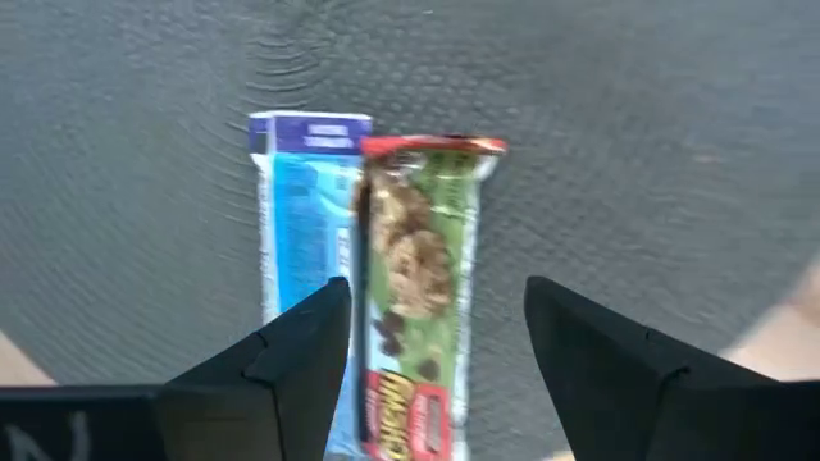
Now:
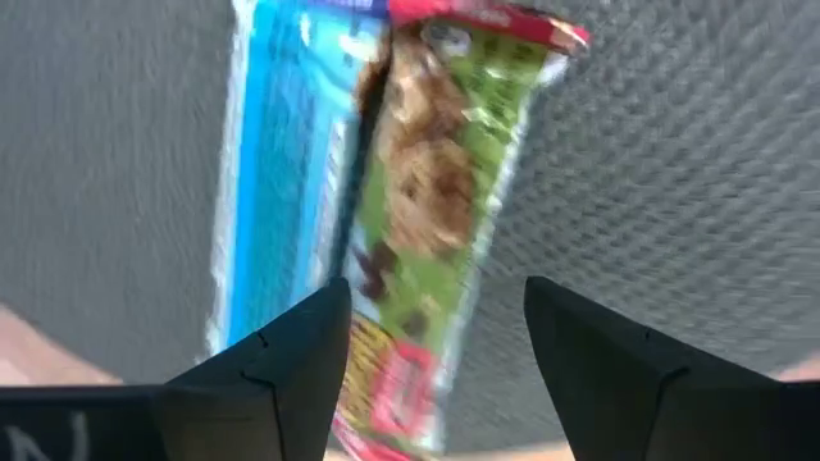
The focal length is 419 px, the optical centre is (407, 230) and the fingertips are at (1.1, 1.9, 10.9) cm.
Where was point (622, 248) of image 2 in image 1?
[576, 279]
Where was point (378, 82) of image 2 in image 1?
[365, 198]
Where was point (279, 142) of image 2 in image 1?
[303, 250]
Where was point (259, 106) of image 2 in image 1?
[285, 227]
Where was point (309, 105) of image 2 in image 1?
[320, 221]
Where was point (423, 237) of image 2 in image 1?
[420, 302]
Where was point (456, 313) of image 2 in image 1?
[459, 353]
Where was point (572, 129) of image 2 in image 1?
[511, 200]
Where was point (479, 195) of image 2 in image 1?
[454, 263]
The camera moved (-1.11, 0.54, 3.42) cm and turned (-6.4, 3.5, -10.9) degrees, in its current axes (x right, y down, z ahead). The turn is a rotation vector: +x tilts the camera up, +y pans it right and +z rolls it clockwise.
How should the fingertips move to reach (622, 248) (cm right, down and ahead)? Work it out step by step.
In image 1: (576, 279)
Lens distortion: small
Corrected for the turn = (576, 279) rotated by (6.4, -3.5, 10.9) degrees = (538, 259)
Shift in x = 538 - 622 = -84 px
Pixels from centre = 538 - 407 = 131 px
Depth = (focal length * move right - pixels from centre * move ahead) / shift = (419 * (-1.11) - 131 * 3.42) / (-84) = (-465.09 - 448.02) / (-84) = -913.11 / (-84) = 10.9 cm
Right of the camera = (x - centre x) * depth / focal length = (622 - 407) * 10.9 / 419 = 5.6 cm
Down from the camera = (y - centre y) * depth / focal length = (248 - 230) * 10.9 / 419 = 0.5 cm
Offset = (right, down, depth) - fingertips = (5.6, 0.5, 10.9) - (1.1, 1.9, 10.9) = (4.5, -1.4, 0.0) cm
Would closing now pinch that exact spot? maybe
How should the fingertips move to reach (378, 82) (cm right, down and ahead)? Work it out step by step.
In image 1: (365, 198)
Lens distortion: small
Corrected for the turn = (365, 198) rotated by (6.4, -3.5, 10.9) degrees = (350, 140)
Shift in y = 140 - 82 = 58 px
Pixels from centre = 140 - 230 = -90 px
Depth = (focal length * move down - pixels from centre * move ahead) / shift = (419 * 0.54 - (-90) * 3.42) / 58 = (226.26 - (-307.8)) / 58 = 534.06 / 58 = 9.2 cm
Right of the camera = (x - centre x) * depth / focal length = (378 - 407) * 9.2 / 419 = -0.6 cm
Down from the camera = (y - centre y) * depth / focal length = (82 - 230) * 9.2 / 419 = -3.2 cm
Offset = (right, down, depth) - fingertips = (-0.6, -3.2, 9.2) - (1.1, 1.9, 10.9) = (-1.7, -5.1, -1.7) cm
Would closing now pinch that exact spot? no
